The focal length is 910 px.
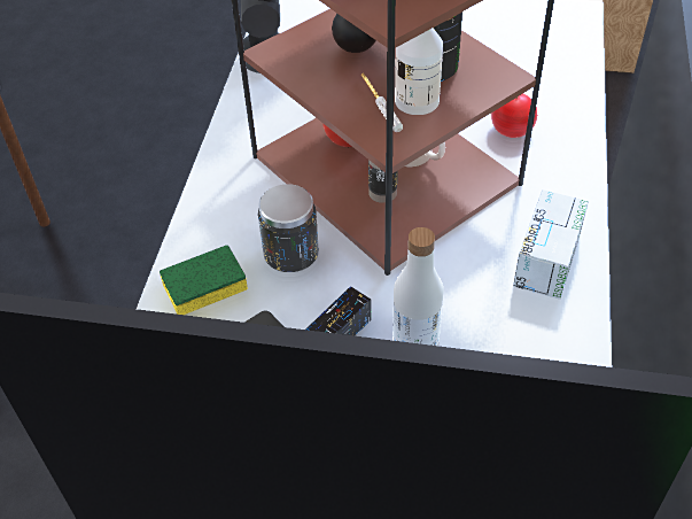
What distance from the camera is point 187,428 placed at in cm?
93.4

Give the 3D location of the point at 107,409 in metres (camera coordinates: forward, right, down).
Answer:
(0.931, -0.243, 0.152)

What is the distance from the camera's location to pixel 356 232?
133.4 cm

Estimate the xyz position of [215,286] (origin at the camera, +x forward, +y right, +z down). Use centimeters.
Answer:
(125.0, -17.9, 3.7)

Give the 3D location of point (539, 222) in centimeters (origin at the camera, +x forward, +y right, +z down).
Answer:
(125.7, 26.7, -5.1)

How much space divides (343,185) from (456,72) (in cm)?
25.2

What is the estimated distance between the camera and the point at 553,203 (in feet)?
4.196

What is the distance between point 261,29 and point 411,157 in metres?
0.506

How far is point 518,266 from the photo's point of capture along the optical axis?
1.242m

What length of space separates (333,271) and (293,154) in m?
0.242

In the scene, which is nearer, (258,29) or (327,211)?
(327,211)

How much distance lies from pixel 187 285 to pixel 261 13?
0.518m

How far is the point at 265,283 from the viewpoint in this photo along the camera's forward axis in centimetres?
129.2

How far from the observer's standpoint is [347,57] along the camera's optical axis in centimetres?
129.2

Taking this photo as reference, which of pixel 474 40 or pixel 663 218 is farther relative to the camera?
pixel 663 218

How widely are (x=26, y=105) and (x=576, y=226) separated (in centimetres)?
195.9

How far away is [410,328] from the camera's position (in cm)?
111.6

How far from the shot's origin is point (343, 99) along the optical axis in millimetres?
1233

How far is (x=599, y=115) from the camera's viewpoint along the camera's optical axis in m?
1.507

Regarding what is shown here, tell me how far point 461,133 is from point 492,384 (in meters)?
0.773
